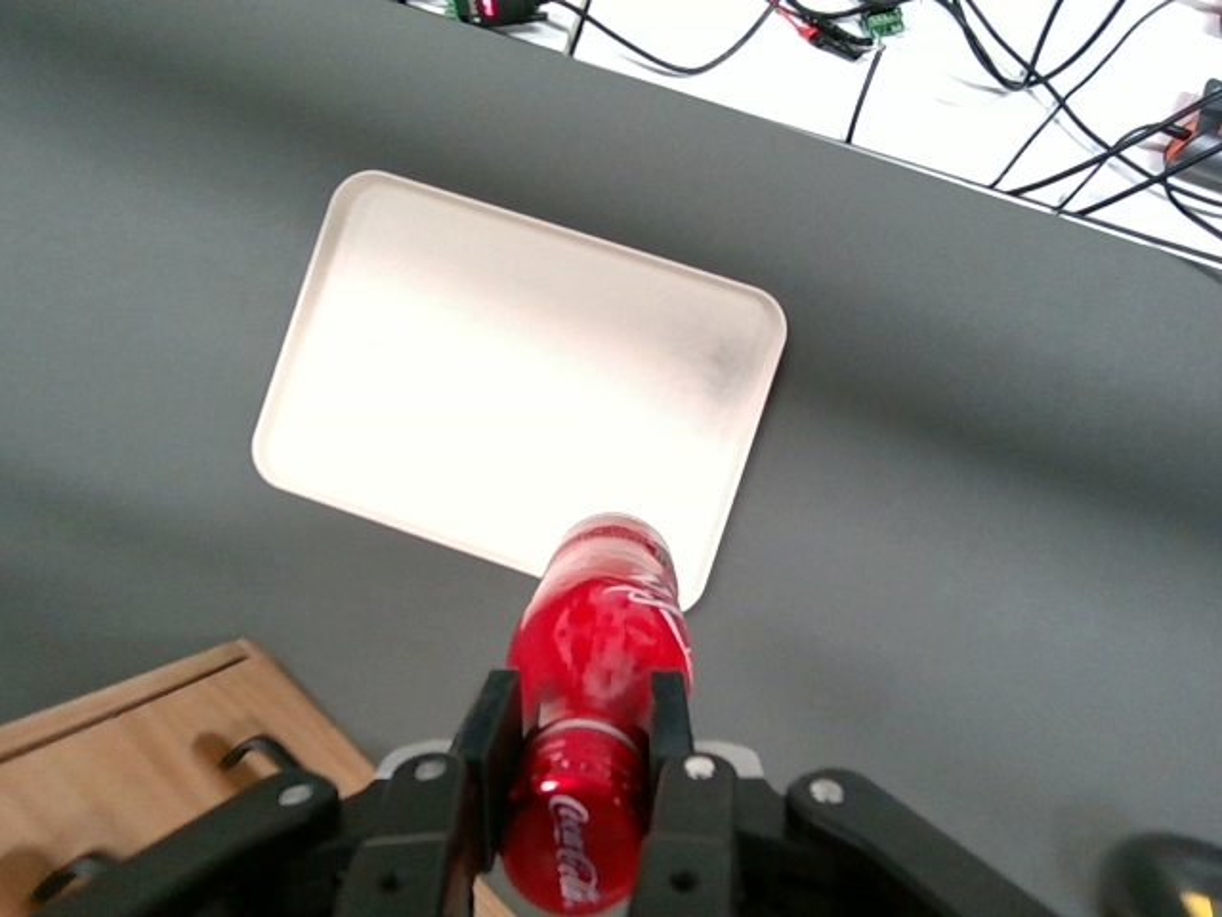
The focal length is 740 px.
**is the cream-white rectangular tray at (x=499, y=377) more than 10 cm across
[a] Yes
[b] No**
a

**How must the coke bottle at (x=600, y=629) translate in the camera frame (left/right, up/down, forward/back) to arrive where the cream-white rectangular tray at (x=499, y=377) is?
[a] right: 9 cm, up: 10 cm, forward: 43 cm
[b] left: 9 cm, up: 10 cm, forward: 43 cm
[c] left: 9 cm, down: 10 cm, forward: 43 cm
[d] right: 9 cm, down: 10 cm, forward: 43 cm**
b

